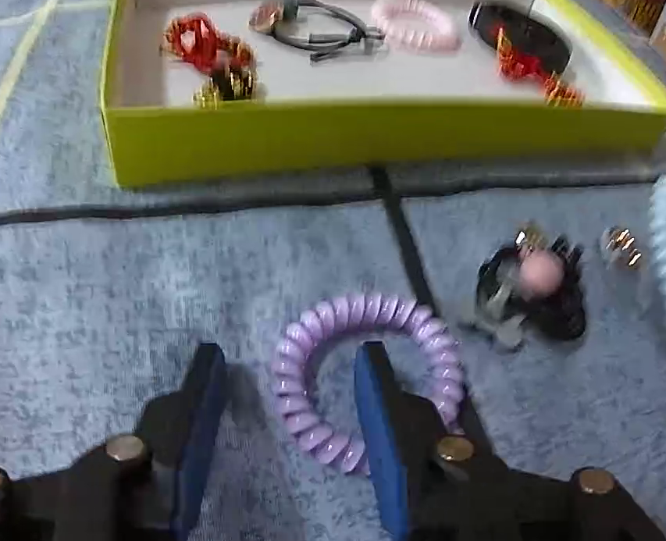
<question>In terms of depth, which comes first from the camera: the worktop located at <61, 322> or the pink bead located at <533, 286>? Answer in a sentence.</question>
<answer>Looking at the worktop located at <61, 322> and the pink bead located at <533, 286>, what sits nearer the lens is the worktop.</answer>
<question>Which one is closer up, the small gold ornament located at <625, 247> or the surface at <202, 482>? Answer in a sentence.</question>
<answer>Of the small gold ornament located at <625, 247> and the surface at <202, 482>, the shallower in depth is the surface at <202, 482>.</answer>
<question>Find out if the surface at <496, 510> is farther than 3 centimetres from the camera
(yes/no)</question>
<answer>yes</answer>
